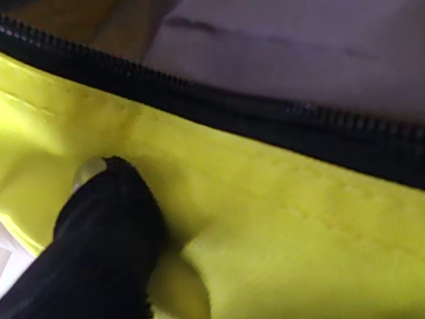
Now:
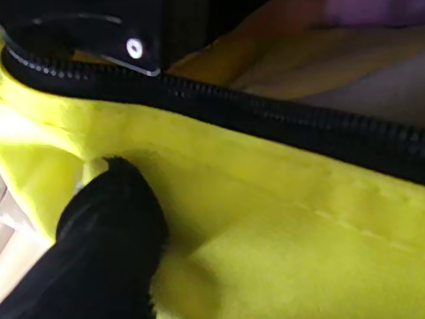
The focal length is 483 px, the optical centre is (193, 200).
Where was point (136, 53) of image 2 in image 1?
moved
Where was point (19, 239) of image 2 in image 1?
out of view
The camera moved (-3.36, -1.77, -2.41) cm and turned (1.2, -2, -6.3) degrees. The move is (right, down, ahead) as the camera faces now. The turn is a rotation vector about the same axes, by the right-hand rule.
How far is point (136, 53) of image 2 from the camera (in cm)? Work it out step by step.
Match in image 1: it moved, so can't triangulate
Depth by eye ≈ 9.4 cm
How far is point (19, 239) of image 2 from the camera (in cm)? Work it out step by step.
Match in image 1: out of view, so can't triangulate
Depth by eye ≈ 68.4 cm
